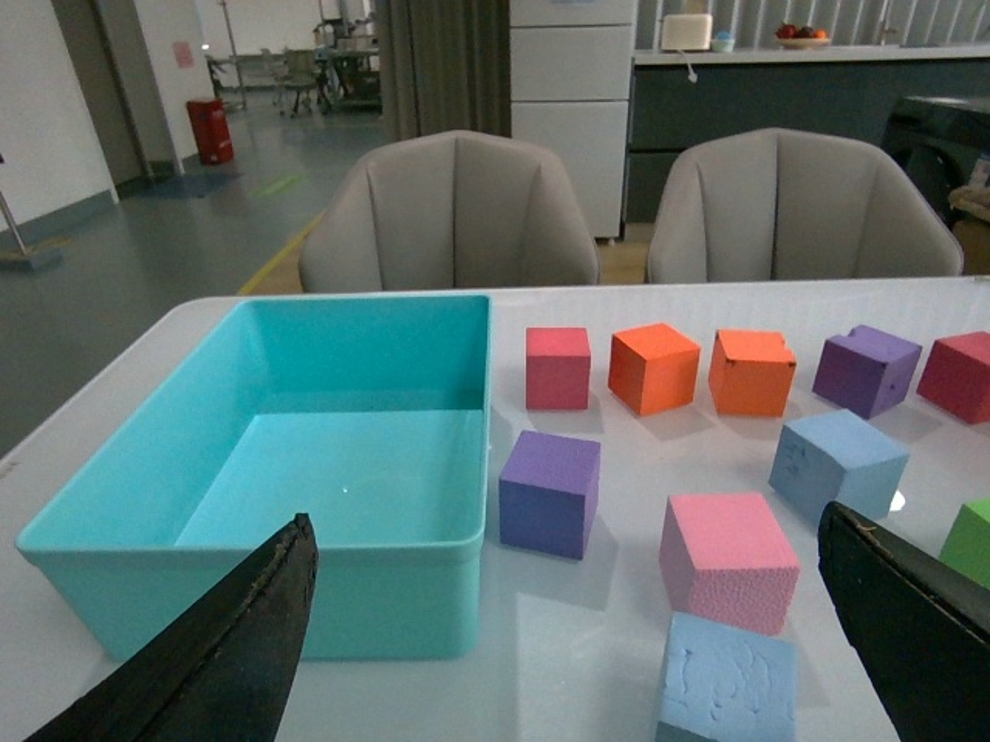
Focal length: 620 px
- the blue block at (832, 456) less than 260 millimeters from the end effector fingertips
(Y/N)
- N.
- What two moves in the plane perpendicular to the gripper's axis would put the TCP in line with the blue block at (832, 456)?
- 220 millimeters to the right, 183 millimeters down.
